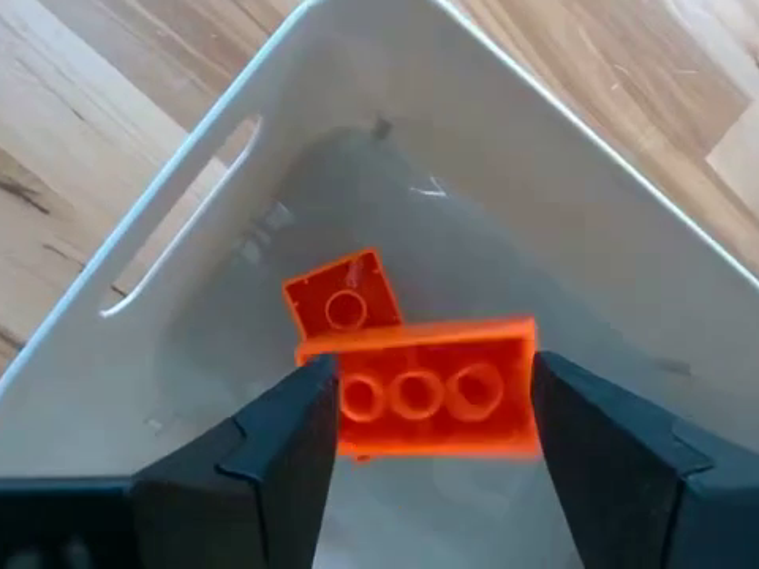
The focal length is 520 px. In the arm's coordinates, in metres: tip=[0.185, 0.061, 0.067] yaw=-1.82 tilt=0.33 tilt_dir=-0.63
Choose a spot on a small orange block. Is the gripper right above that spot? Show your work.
Small orange block: pixel (339, 299)
Spot straight below the gripper: (428, 360)
Offset right in the picture ≈ -0.020 m
Offset up in the picture ≈ 0.011 m
Picture right, in the arm's axes = (cos(yaw), sin(yaw)) = (cos(-1.82), sin(-1.82)) = (-0.247, -0.969)
Picture up, in the arm's axes = (-sin(yaw), cos(yaw)) = (0.969, -0.247)
Move = offset right * picture right + offset up * picture up = -0.020 * (-0.247, -0.969) + 0.011 * (0.969, -0.247) = (0.016, 0.017) m
New position = tip + move = (0.185, 0.061) + (0.016, 0.017) = (0.201, 0.078) m
Distance to move = sqrt(0.016^2 + 0.017^2) = 0.023 m
Lined up (within 0.02 m)? 0.023 >= 0.02, so no
